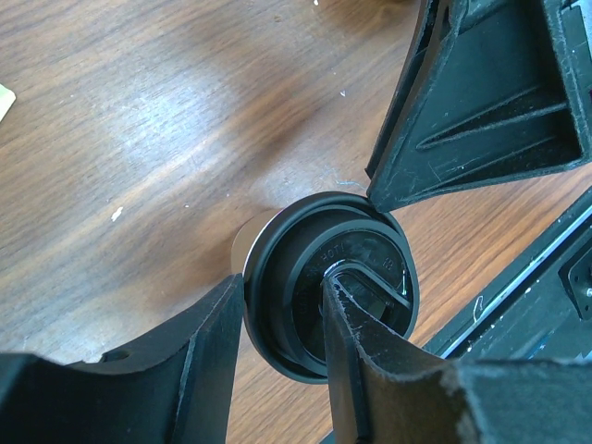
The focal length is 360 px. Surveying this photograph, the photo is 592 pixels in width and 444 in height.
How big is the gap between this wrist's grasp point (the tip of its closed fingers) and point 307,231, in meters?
0.024

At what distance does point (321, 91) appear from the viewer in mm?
258

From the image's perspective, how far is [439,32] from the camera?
0.115 meters

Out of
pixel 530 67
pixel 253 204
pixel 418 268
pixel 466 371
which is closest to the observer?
pixel 466 371

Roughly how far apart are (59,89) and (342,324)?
0.205m

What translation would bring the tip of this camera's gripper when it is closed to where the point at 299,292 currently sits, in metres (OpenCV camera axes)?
(0.007, 0.003, 0.000)

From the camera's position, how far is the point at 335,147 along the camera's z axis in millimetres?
266

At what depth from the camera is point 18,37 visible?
189 millimetres

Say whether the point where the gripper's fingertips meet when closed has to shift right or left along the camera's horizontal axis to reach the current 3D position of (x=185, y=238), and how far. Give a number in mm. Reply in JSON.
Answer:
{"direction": "left", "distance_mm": 66}

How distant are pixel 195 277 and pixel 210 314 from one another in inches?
5.58

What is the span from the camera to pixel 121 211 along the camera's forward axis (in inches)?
8.46

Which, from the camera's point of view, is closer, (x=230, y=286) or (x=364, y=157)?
(x=230, y=286)

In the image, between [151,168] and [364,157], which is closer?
[151,168]

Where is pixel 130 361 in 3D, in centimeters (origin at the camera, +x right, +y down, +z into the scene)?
(-3.2, 2.5, 6.7)

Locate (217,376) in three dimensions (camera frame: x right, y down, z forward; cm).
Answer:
(-2.3, 4.2, 10.0)

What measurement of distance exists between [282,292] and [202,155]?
126 mm

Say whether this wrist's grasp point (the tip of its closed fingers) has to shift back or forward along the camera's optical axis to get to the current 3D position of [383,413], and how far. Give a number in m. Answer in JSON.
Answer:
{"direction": "back", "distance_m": 0.097}

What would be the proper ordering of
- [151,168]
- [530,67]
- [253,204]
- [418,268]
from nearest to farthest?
[530,67] < [151,168] < [253,204] < [418,268]

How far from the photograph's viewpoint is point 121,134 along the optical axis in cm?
21.1

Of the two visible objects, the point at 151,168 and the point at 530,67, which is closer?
the point at 530,67

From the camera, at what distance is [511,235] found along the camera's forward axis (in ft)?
1.142

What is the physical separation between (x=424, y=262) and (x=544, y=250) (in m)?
0.162

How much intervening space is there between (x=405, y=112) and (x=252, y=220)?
13.2cm

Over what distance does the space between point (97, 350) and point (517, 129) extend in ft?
0.808

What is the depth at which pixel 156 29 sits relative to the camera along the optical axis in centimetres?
21.4

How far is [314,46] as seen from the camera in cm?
25.3

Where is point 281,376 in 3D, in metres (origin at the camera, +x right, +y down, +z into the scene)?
(-0.015, 0.112, 0.266)
